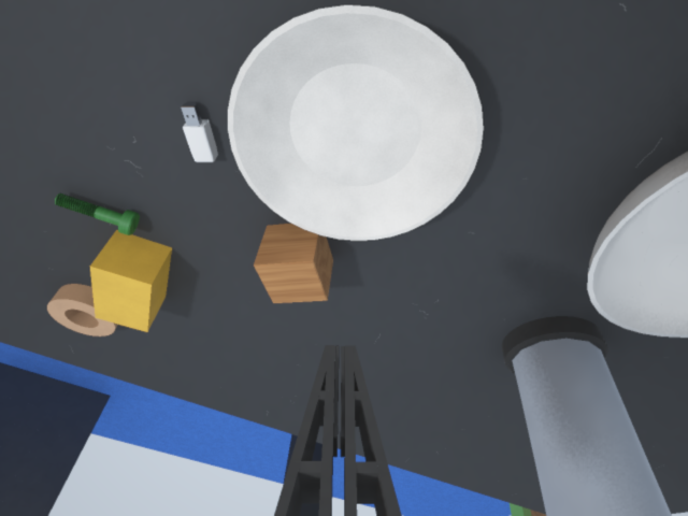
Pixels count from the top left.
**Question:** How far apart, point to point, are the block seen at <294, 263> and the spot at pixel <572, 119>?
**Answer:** Straight line: 19.1 centimetres.

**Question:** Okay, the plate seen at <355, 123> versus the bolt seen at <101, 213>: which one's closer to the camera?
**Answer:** It looks like the plate is nearer.

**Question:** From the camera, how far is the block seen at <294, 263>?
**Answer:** The block seen at <294, 263> sits about 26.9 centimetres away.

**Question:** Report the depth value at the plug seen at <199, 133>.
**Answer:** 24.0 centimetres, roughly.

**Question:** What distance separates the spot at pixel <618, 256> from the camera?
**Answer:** Looks like 27.7 centimetres.

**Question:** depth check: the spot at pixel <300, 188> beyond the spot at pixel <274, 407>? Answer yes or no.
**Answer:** no

